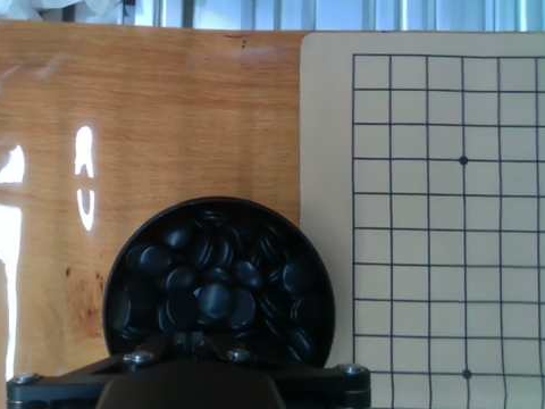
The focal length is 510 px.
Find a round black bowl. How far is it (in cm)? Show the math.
Location: (249, 234)
Edge pixels: (110, 272), (331, 285)
Size in the image = sqrt((331 - 110)^2 + (285 - 272)^2) = 221 px
Real size ≈ 12.6 cm
Distance = focal length * real size / size in the image = 510 * 12.6 / 221 = 29.1 cm
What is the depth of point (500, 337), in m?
0.328
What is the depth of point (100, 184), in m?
0.334
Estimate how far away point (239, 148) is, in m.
0.336
